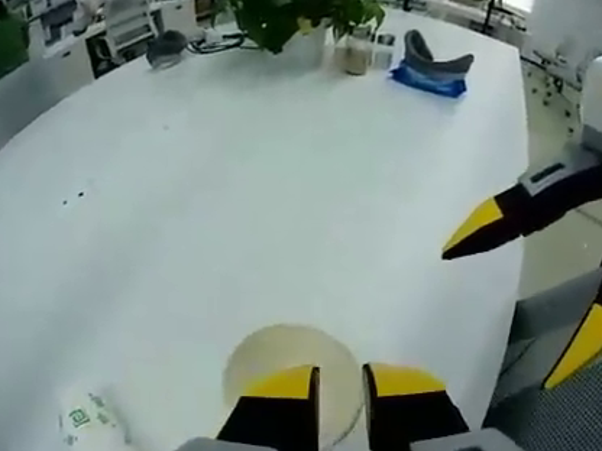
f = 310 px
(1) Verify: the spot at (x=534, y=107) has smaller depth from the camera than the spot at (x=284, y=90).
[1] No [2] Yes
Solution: 1
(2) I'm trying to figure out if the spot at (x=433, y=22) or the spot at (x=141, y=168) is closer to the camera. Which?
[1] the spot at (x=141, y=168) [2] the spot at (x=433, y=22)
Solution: 1
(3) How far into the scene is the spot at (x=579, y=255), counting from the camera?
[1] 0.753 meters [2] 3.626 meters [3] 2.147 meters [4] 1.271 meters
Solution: 4
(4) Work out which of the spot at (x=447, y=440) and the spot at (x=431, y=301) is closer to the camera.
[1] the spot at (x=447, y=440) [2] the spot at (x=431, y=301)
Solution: 1
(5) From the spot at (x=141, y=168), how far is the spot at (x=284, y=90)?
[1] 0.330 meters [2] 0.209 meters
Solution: 1
